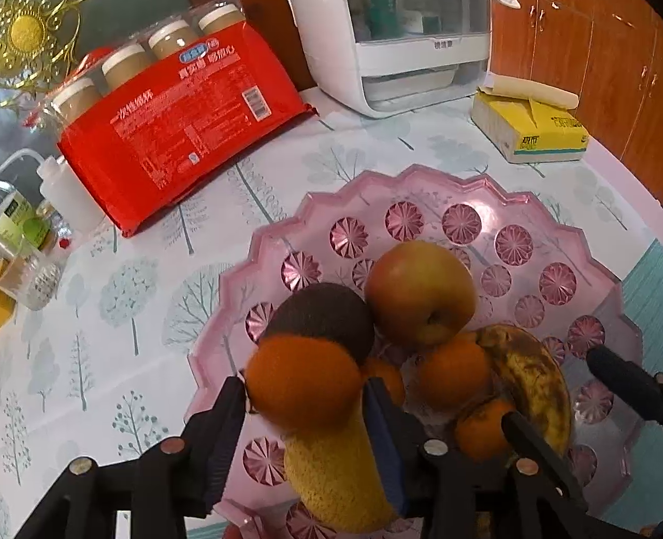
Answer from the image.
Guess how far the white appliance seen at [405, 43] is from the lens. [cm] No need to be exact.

about 29 cm

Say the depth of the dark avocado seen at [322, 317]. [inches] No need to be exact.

about 6 in

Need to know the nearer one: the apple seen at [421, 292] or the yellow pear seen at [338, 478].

the yellow pear

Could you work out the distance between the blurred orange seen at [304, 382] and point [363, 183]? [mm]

about 159 mm

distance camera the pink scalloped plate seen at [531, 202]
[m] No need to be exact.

about 0.19 m

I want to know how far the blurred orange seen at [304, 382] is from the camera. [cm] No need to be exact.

about 10 cm

